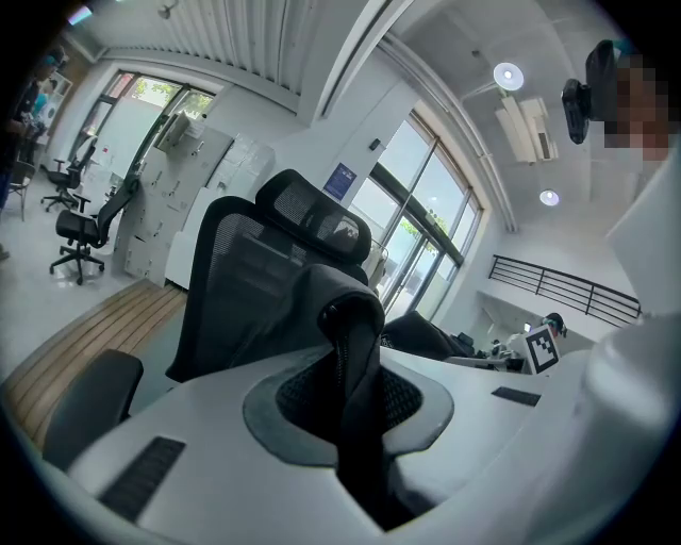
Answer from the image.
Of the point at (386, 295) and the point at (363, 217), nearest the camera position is the point at (363, 217).
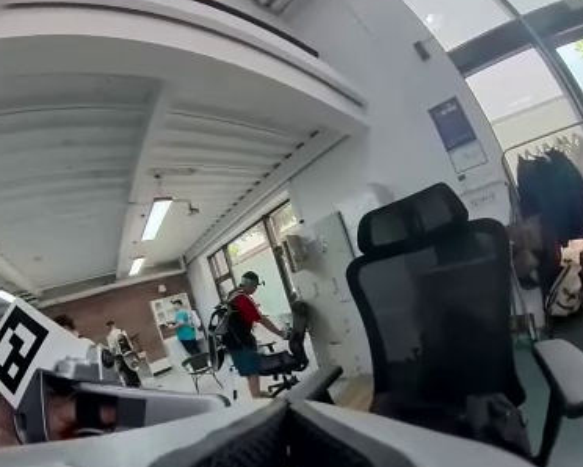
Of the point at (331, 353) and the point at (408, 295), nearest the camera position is the point at (408, 295).
